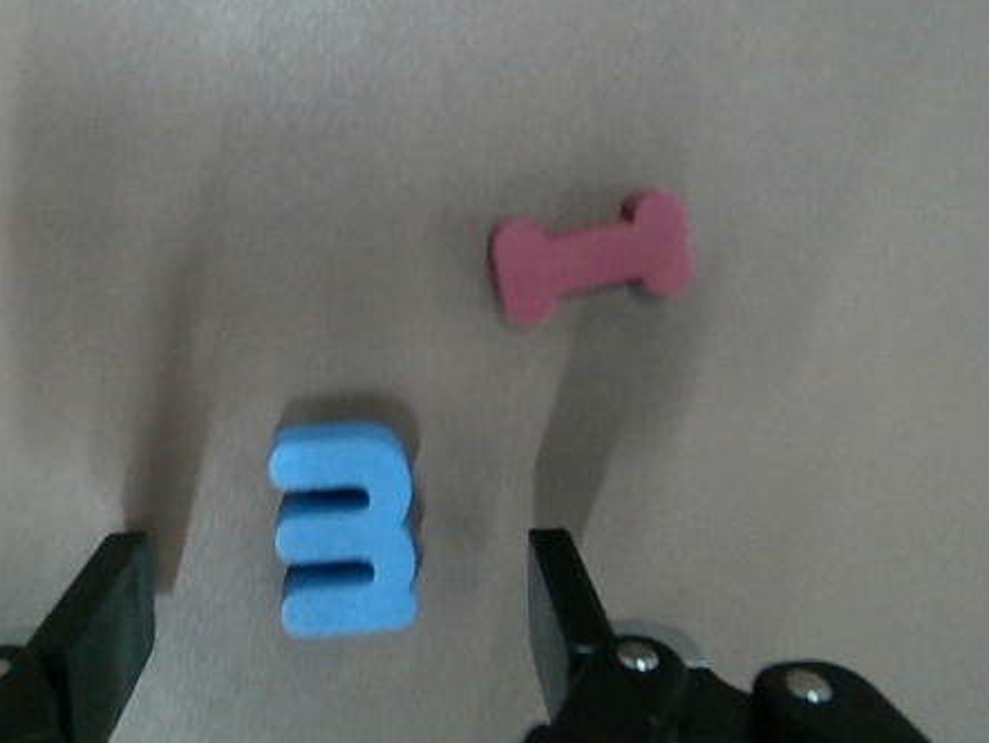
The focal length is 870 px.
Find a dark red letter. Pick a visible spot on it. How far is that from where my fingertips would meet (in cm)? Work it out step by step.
Where the fingertips would meet: at (339, 560), depth ≈ 16.4 cm
Dark red letter: at (589, 258), depth ≈ 14.2 cm
Forward = object depth - fingertip depth = 14.2 - 16.4 = -2.2 cm
Right of the fingertips ≈ 4.2 cm
Down from the fingertips ≈ -5.8 cm
Straight-line distance = √(forward² + right² + down²) = √((-2.2)² + 4.2² + (-5.8)²) = 7.5 cm
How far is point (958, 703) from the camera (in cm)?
16.9
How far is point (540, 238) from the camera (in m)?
0.141
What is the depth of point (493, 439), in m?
0.153
